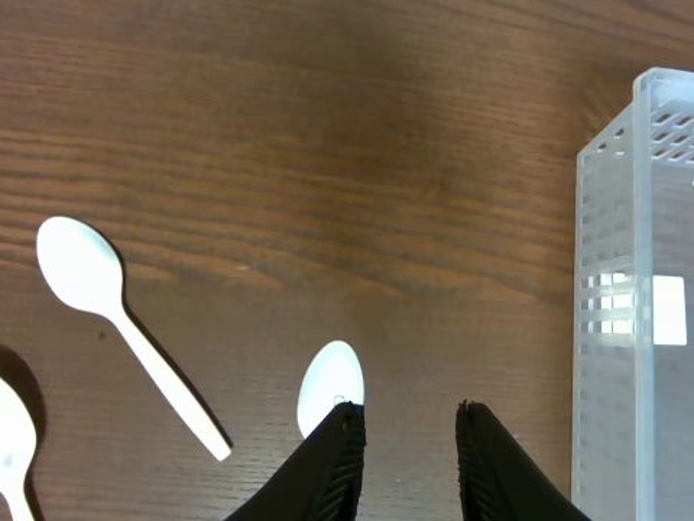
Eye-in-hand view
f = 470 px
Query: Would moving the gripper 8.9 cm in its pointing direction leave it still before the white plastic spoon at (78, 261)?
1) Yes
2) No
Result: 1)
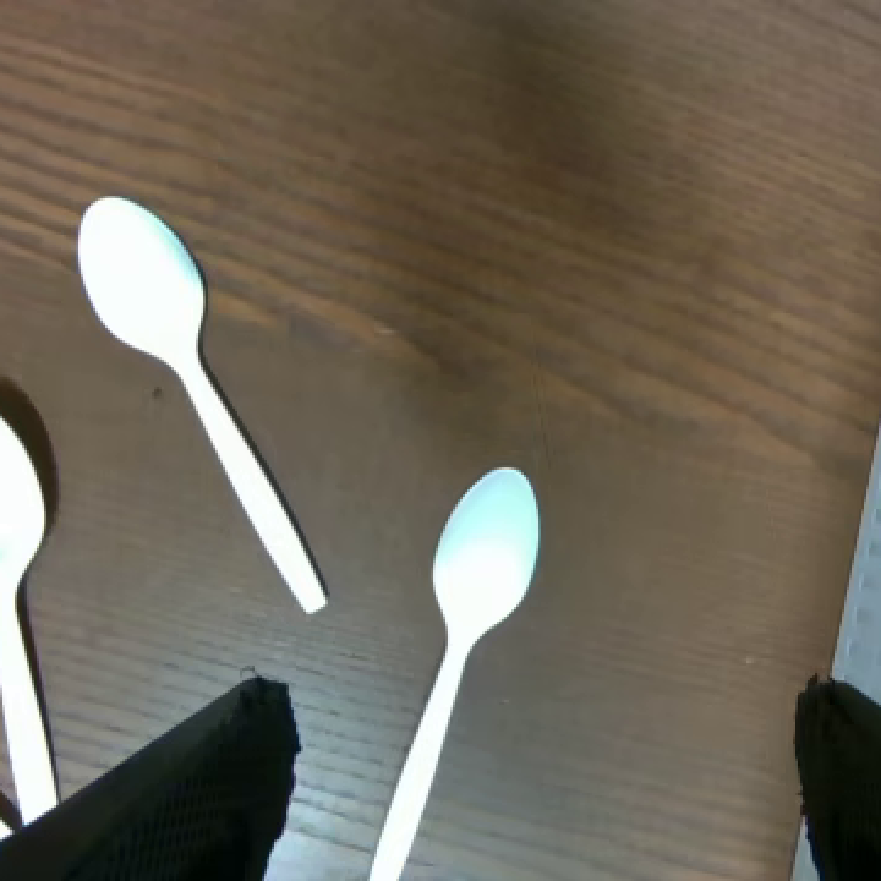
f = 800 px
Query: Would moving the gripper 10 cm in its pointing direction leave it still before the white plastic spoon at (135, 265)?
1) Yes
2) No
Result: 1)
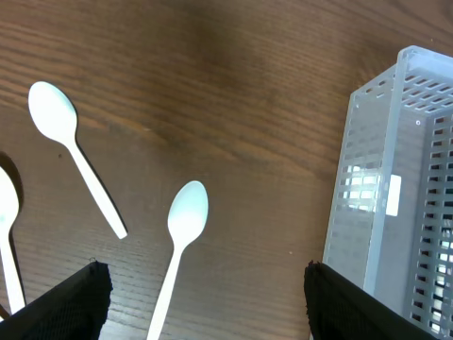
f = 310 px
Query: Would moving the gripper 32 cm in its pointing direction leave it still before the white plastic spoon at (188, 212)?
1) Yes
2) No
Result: 2)
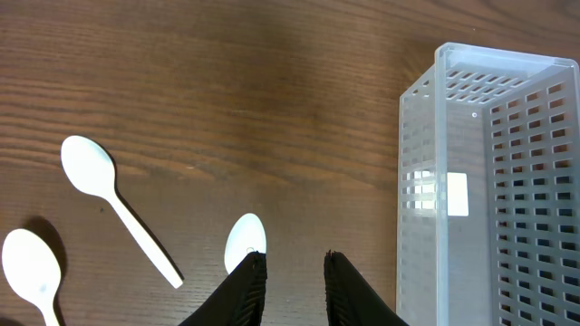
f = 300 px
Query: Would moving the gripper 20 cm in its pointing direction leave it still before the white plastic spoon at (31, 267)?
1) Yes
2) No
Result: 2)
